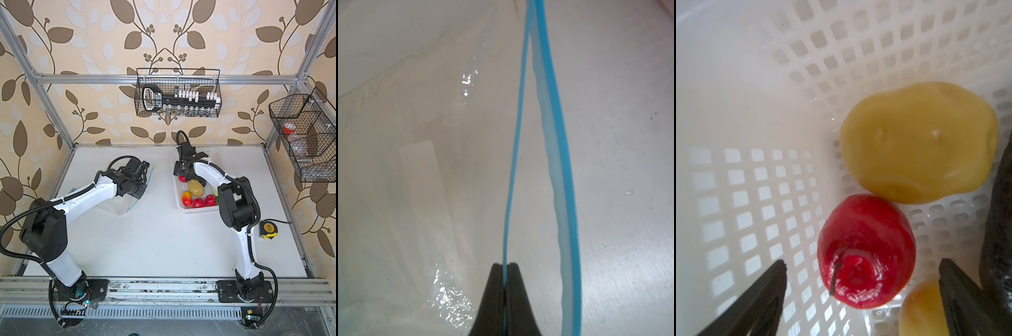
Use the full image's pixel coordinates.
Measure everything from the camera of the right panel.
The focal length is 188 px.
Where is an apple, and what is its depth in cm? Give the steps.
Pixel: (864, 232)
Edges: (823, 225), (908, 280)
Span in pixels = sqrt((908 - 823)^2 + (280 - 225)^2) = 101 px
Physical span ≈ 5.7 cm
Distance from the camera = focal length * physical span / span in pixels = 188 * 5.7 / 101 = 10.6 cm
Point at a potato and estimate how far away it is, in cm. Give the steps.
Pixel: (918, 142)
Edges: (843, 163), (998, 124)
Span in pixels = sqrt((998 - 843)^2 + (163 - 124)^2) = 160 px
Physical span ≈ 8.6 cm
Distance from the camera = focal length * physical span / span in pixels = 188 * 8.6 / 160 = 10.1 cm
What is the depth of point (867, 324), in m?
0.152
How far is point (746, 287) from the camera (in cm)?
8.9
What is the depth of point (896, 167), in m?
0.101
